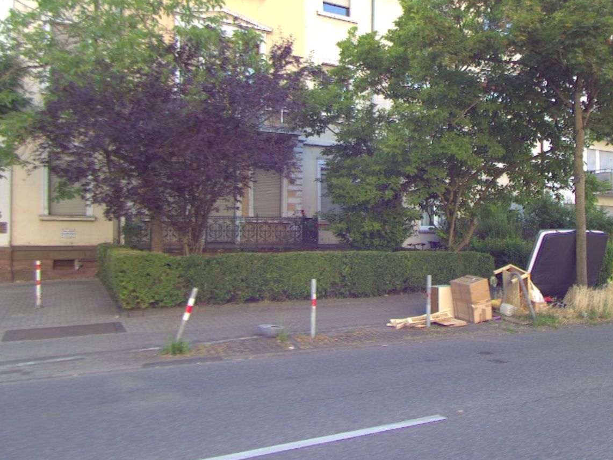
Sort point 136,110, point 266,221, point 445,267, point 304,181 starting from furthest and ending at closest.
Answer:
point 304,181
point 266,221
point 445,267
point 136,110

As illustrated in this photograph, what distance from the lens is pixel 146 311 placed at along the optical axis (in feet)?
33.9

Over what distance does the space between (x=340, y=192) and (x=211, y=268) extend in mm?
3565

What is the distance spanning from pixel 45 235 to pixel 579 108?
1492 cm

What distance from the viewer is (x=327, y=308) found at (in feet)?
35.7

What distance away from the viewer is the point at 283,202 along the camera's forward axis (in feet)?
59.8

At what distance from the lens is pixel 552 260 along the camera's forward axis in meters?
10.9

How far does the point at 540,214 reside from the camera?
21.2 m

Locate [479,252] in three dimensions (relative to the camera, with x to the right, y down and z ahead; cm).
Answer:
(462, 57, 1376)

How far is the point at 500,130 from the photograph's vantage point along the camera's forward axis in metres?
14.3

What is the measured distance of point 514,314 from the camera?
9976 mm

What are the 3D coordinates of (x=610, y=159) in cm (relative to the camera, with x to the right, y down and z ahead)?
(1603, -358, 2654)

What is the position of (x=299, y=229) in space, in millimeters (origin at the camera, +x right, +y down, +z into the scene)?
(-193, -7, 17228)

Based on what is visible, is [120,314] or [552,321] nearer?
[552,321]

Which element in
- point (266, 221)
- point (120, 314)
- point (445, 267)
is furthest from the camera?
point (266, 221)

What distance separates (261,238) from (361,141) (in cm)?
434

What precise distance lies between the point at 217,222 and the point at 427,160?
711 cm

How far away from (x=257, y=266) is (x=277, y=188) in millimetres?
7471

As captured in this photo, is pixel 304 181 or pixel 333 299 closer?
pixel 333 299

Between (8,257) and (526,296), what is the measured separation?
14.1 m

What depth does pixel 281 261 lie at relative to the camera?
1131 cm

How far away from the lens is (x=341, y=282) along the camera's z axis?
1207 cm

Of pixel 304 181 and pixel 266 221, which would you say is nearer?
pixel 266 221
